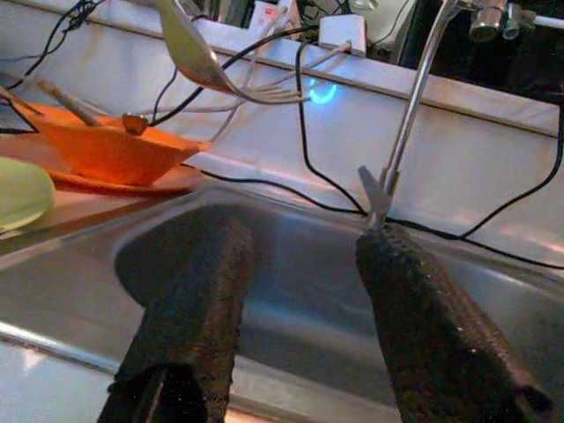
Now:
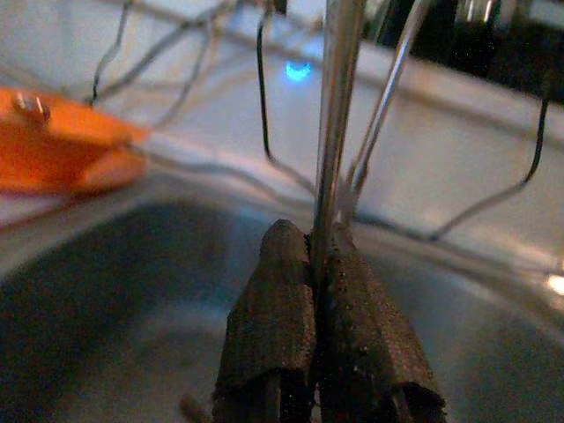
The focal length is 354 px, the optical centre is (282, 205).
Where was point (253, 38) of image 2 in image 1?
[291, 65]
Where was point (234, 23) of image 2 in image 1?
[274, 55]
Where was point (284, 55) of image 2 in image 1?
[316, 78]
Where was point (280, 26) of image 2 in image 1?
[314, 54]
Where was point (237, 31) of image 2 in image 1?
[276, 61]
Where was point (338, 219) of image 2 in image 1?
[374, 221]
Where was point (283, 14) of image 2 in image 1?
[316, 44]
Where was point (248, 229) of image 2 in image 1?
[293, 231]
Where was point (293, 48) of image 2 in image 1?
[326, 71]
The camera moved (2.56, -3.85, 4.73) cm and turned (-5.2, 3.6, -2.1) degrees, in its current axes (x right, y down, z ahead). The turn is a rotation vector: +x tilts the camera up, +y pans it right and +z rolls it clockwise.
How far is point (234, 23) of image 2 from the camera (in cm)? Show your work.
Match in image 1: (274, 55)
Lens distortion: small
With the camera's turn undone = (274, 55) rotated by (5.2, -3.6, 2.1) degrees = (257, 14)
Disparity in x = 257 − 234 = 23 px
Pixels from centre = 257 − 282 = -25 px
Depth = (focal length × move right − pixels from centre × move ahead) ÷ disparity = (354 × 2.56 − (-25) × 4.73) ÷ 23 = (906.24 − (-118.25)) ÷ 23 = 1024.49 ÷ 23 = 44.5 cm
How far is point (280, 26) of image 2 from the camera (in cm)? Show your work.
Match in image 1: (314, 54)
Lens distortion: small
With the camera's turn undone = (314, 54) rotated by (5.2, -3.6, 2.1) degrees = (299, 16)
Disparity in x = 299 − 280 = 19 px
Pixels from centre = 299 − 282 = 17 px
Depth = (focal length × move right − pixels from centre × move ahead) ÷ disparity = (354 × 2.56 − 17 × 4.73) ÷ 19 = (906.24 − 80.41) ÷ 19 = 825.83 ÷ 19 = 43.5 cm
